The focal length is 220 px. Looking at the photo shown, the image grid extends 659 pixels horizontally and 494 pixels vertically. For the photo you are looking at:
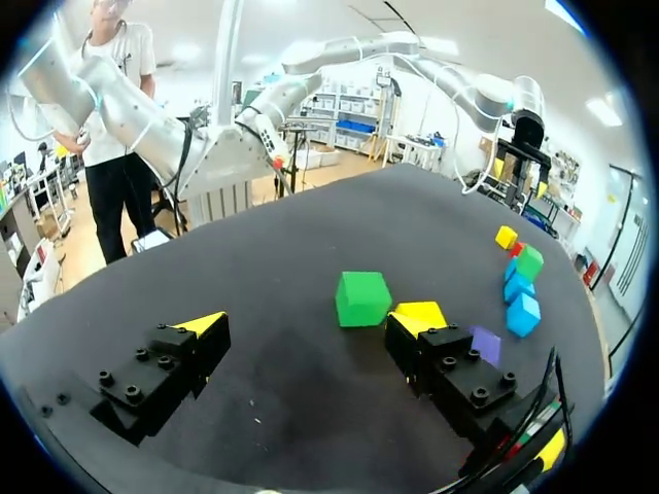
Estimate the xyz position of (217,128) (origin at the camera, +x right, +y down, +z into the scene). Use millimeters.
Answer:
(-240, -275, 446)

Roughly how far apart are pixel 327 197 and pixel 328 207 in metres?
0.036

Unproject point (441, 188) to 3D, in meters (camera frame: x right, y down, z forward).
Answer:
(0.324, -0.132, 0.486)

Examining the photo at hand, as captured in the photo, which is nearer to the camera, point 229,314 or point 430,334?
point 430,334

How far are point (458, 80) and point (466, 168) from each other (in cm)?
373.2

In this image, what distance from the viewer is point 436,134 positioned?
127.95 inches

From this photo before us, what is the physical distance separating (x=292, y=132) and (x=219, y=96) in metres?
0.996

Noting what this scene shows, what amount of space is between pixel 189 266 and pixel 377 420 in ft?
0.635

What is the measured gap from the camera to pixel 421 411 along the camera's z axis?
0.090 meters

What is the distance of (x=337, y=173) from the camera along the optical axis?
321.1cm

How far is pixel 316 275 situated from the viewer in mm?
190

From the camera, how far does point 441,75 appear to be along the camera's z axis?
0.448 meters

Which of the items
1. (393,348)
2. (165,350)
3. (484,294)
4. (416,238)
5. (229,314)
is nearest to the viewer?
(165,350)

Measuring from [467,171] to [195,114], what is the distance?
13.998 ft

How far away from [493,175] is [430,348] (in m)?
3.973

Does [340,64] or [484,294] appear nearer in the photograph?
[484,294]

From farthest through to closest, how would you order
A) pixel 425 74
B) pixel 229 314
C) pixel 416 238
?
1. pixel 425 74
2. pixel 416 238
3. pixel 229 314

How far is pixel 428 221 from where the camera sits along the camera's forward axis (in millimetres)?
309

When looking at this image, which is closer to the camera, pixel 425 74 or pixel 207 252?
pixel 207 252

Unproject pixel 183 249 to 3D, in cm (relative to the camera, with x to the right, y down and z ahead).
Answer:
(-13.6, 1.0, 19.6)

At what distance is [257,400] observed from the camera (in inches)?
3.74

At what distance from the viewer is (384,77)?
338.5 centimetres

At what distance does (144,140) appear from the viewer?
0.326 m
